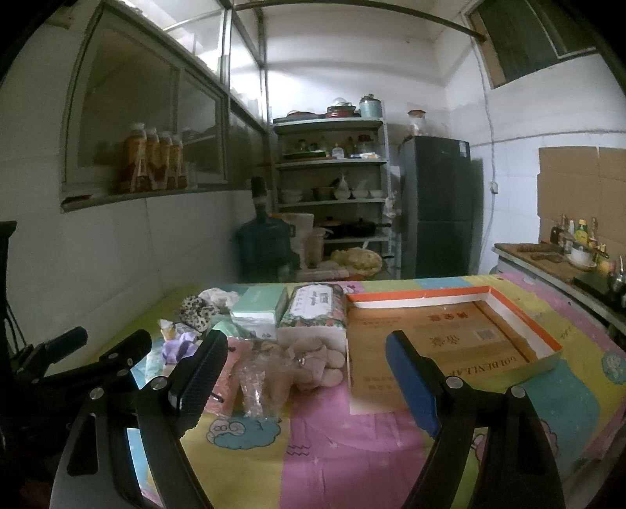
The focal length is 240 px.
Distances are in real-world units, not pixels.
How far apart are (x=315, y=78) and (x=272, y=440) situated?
2.807 metres

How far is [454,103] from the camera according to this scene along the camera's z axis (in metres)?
1.778

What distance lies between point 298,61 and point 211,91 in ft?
5.410

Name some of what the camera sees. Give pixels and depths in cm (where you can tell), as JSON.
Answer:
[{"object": "beige plush", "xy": [317, 360], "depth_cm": 25.8}, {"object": "floral tissue pack", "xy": [315, 311], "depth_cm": 31.2}, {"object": "shallow cardboard tray", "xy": [520, 313]}, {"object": "clear bag", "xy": [258, 380]}, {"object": "cartoon-print tablecloth", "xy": [352, 439], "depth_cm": 18.1}]

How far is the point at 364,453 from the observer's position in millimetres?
163

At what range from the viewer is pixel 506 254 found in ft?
3.072

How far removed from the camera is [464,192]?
1.715 metres

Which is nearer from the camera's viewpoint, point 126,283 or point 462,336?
point 462,336

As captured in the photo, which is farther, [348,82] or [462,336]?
[348,82]

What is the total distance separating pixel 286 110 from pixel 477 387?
2.621 metres

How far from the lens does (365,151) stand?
2.069 meters

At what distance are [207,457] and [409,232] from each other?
7.173 ft

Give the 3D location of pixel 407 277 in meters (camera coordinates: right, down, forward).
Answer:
(0.939, 0.101, 2.158)

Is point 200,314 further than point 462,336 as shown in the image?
Yes

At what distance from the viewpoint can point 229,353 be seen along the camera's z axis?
25.0 centimetres

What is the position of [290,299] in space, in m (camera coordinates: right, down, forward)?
(-0.028, 0.050, 0.366)

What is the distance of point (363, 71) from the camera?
1907 millimetres

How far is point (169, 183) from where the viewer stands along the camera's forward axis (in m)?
0.586
